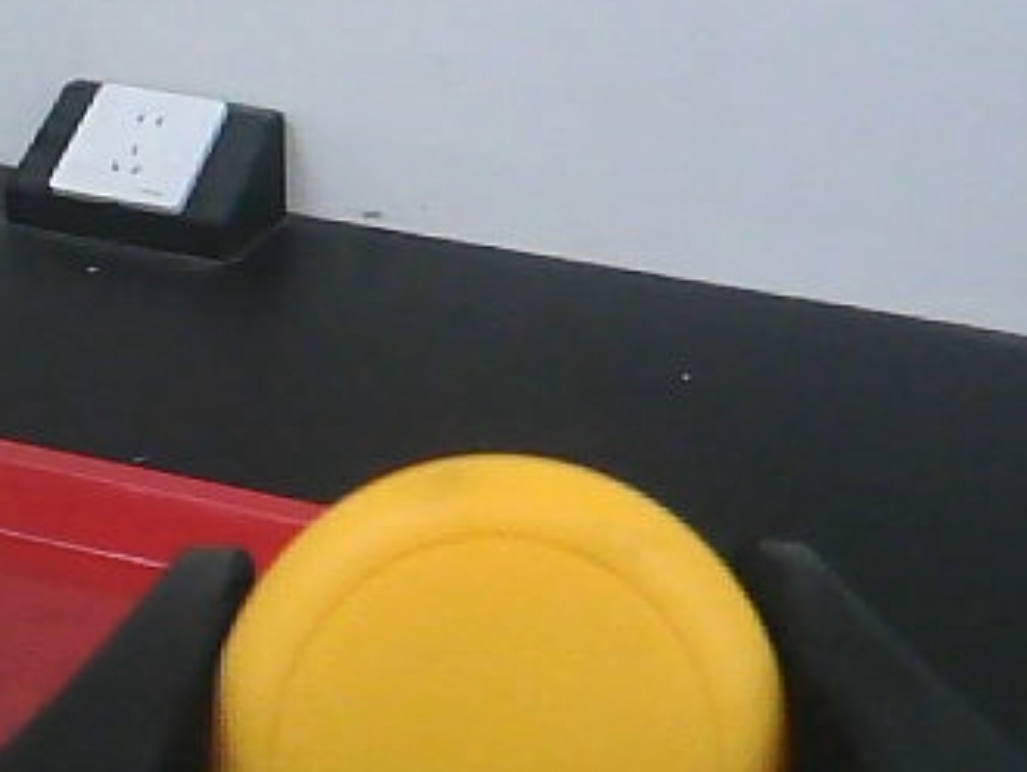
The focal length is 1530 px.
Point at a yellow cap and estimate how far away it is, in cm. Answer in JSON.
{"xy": [502, 701], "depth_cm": 9.2}
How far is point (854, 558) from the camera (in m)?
0.665
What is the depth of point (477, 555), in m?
0.099
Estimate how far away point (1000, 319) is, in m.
0.885
